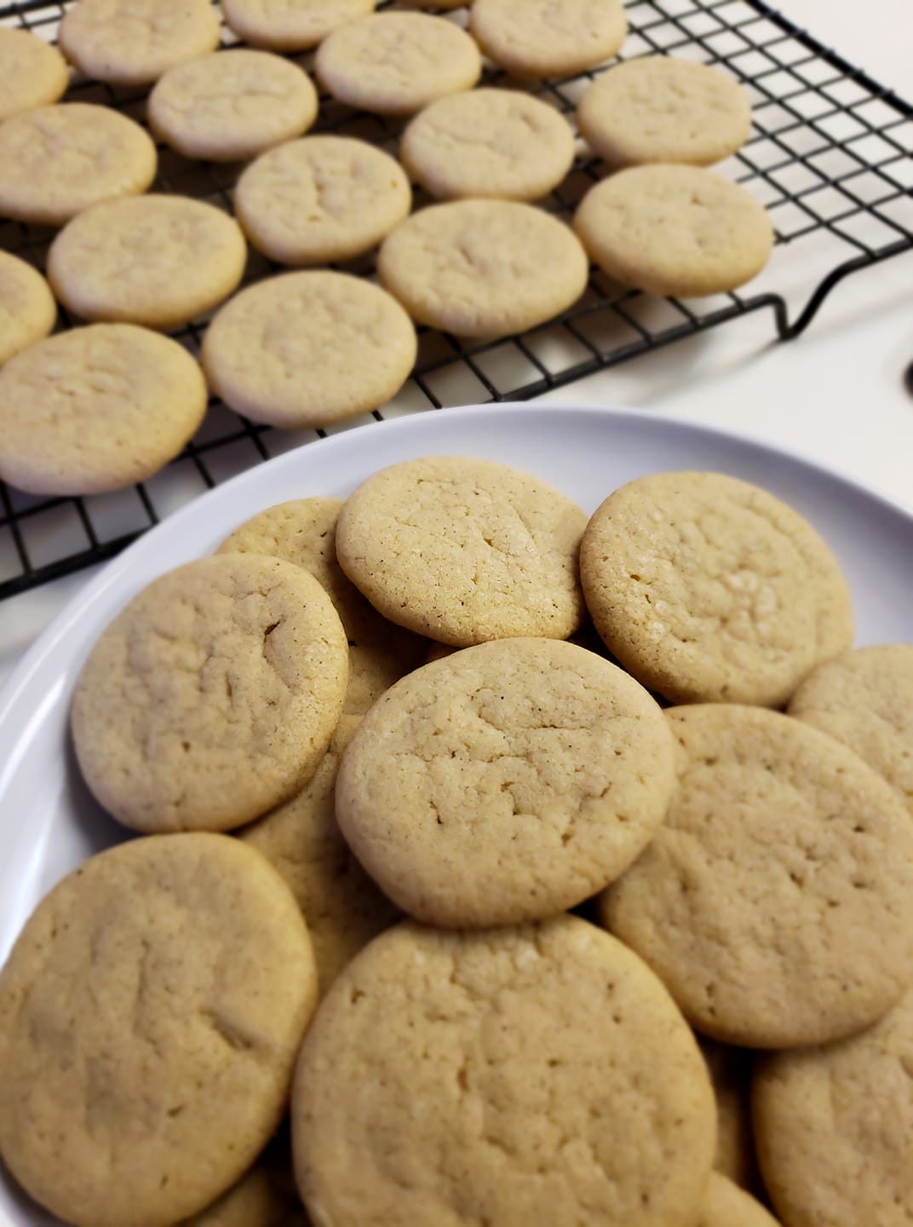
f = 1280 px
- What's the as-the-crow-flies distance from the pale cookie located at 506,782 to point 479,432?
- around 10.5 cm
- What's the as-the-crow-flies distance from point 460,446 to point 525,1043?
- around 14.7 cm
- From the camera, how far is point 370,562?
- around 27.1 cm
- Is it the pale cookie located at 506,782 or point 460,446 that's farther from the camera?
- point 460,446
